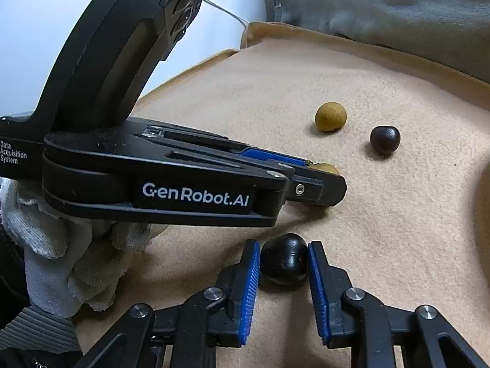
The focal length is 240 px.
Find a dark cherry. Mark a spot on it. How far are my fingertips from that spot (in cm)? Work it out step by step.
Where the fingertips would meet: pixel (282, 253), depth ≈ 12.9 cm
Dark cherry: pixel (284, 254), depth ≈ 11.6 cm
Ahead = object depth - fingertip depth = 11.6 - 12.9 = -1.3 cm
Right of the fingertips ≈ 0.1 cm
Down from the fingertips ≈ -0.3 cm
Distance = √(ahead² + right² + down²) = √((-1.3)² + 0.1² + (-0.3)²) = 1.3 cm
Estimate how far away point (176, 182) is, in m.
0.06
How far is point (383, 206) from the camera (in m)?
0.14
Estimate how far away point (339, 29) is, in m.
0.29
